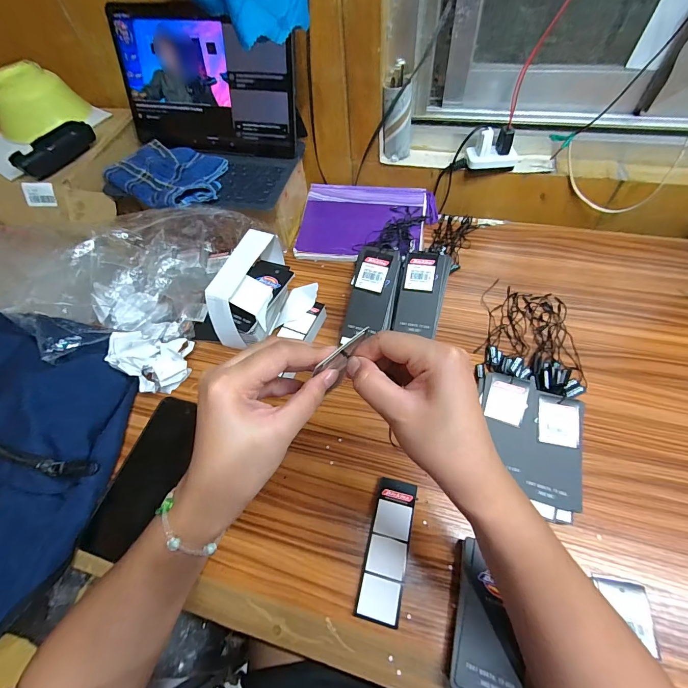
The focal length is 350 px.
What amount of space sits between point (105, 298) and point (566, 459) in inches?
23.08

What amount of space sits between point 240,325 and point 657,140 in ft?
2.117

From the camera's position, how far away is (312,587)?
1.080ft

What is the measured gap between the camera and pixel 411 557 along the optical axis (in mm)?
338

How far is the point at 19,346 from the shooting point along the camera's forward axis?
412mm

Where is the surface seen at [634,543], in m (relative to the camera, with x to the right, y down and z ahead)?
(0.274, 0.188, 0.329)

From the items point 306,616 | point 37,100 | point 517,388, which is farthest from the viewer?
point 37,100

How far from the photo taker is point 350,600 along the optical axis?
0.320 m

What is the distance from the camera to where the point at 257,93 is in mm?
490

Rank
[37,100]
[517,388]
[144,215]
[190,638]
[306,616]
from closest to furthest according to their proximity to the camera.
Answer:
[306,616], [517,388], [144,215], [190,638], [37,100]

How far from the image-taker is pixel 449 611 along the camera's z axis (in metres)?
0.312

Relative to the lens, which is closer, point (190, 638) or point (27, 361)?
point (27, 361)

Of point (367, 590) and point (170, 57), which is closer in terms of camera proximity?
point (367, 590)

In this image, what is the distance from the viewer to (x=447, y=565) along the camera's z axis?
0.330 m

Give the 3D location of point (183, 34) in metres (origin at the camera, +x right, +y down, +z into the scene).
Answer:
(-0.214, -0.414, 0.465)

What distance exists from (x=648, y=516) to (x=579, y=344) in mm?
197

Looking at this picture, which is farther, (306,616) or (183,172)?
(183,172)

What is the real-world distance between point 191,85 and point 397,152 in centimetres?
31.9

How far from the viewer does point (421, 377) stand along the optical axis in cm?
20.5

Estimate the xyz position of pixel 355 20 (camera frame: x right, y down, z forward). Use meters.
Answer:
(0.015, -0.399, 0.430)

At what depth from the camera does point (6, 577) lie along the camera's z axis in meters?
0.315

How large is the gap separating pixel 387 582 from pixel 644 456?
0.979 ft

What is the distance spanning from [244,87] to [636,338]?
62.7cm
